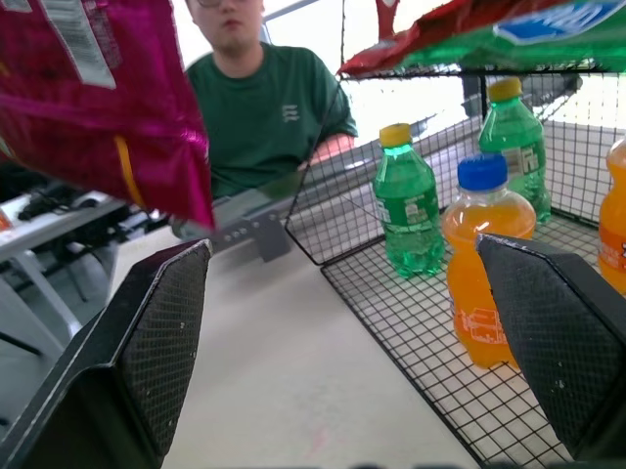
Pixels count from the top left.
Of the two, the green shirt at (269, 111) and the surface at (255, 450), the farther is the green shirt at (269, 111).
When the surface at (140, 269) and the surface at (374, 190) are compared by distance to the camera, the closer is the surface at (140, 269).
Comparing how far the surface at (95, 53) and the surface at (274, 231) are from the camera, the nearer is the surface at (95, 53).
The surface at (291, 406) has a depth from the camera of 30.4cm.
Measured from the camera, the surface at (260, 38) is 88.2cm away.
